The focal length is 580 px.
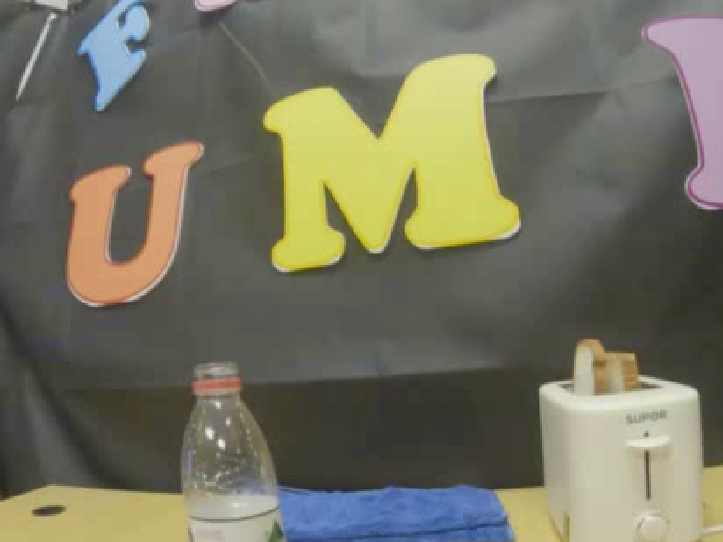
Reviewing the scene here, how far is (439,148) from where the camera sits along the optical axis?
2.634 feet

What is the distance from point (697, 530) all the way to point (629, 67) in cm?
67.6

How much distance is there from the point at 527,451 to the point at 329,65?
74.9 centimetres

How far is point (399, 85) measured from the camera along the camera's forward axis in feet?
2.815

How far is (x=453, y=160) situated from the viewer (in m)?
0.791

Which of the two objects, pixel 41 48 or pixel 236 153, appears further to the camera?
pixel 41 48

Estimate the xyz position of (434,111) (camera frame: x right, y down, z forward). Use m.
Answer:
(0.099, -0.271, 0.820)

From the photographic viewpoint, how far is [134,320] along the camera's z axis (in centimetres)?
95.4

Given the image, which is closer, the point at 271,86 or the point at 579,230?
the point at 579,230

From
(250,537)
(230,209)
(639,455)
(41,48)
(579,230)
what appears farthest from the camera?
(41,48)

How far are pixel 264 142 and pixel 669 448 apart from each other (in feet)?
2.606

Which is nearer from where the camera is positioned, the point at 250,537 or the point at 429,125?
the point at 250,537

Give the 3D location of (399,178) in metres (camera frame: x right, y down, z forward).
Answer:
(0.051, -0.153, 0.818)

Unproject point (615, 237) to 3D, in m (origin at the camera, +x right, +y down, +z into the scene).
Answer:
(0.314, -0.061, 0.683)

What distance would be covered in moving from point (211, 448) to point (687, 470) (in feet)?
1.220

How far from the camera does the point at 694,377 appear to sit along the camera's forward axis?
2.042 ft

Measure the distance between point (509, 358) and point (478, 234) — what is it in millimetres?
190

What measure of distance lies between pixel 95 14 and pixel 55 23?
20.6 centimetres

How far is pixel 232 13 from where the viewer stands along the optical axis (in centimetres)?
108.0

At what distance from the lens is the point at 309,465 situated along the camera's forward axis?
2.578 feet

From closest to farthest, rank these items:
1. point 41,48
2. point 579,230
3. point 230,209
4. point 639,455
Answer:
point 639,455 < point 579,230 < point 230,209 < point 41,48

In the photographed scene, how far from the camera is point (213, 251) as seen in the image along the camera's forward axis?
923 millimetres

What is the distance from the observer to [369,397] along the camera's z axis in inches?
30.24
